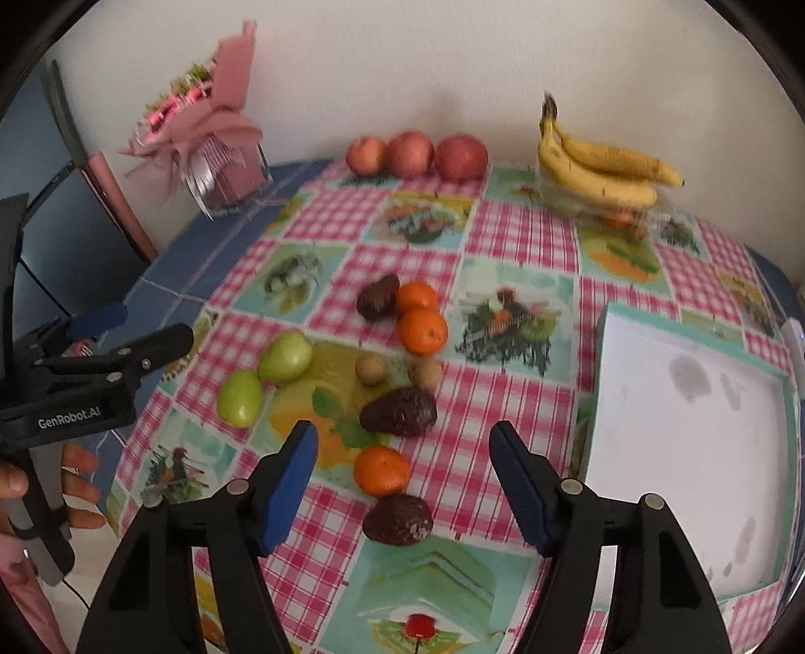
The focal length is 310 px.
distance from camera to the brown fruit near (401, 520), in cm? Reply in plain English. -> Relative to the camera, the brown fruit near (401, 520) sits at a depth of 16.0 cm.
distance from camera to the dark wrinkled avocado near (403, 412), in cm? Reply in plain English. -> Relative to the camera, the dark wrinkled avocado near (403, 412) sits at a depth of 19.4 cm.
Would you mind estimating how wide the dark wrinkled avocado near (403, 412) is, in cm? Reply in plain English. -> Edge to edge, the dark wrinkled avocado near (403, 412) spans 3.1 cm.
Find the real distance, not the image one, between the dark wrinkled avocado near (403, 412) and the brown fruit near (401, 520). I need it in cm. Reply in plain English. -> The distance from the dark wrinkled avocado near (403, 412) to the brown fruit near (401, 520) is 6.9 cm.
